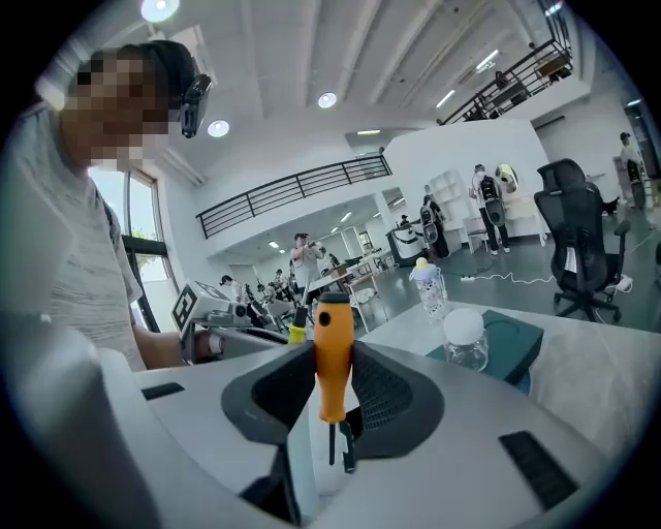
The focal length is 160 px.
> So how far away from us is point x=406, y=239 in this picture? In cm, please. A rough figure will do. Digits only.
366
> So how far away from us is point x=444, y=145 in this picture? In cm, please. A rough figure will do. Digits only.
248
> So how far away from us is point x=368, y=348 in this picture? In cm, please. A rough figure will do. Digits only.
9
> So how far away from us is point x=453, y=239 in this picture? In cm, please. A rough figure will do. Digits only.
332
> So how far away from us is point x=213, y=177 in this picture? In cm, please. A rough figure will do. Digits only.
323
